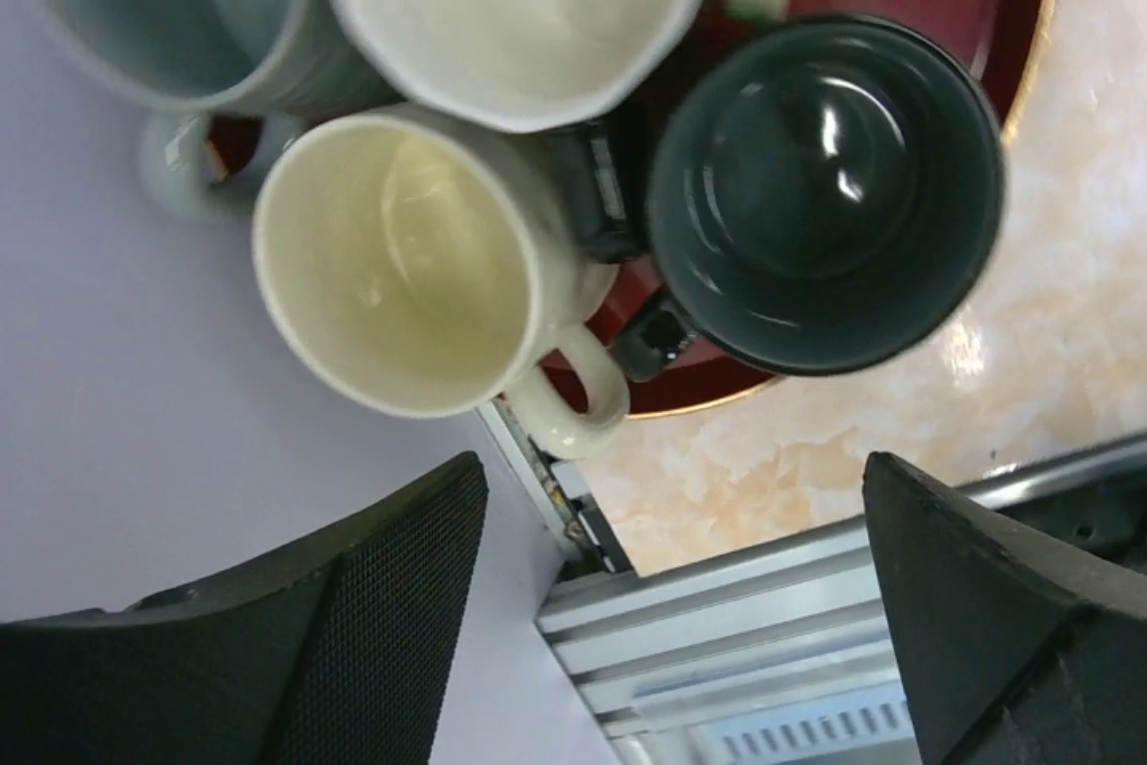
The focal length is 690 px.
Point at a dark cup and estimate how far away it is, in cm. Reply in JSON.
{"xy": [829, 174], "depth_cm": 24.1}
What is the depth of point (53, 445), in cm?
18.4
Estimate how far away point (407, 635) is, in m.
0.104
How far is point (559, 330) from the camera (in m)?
0.233
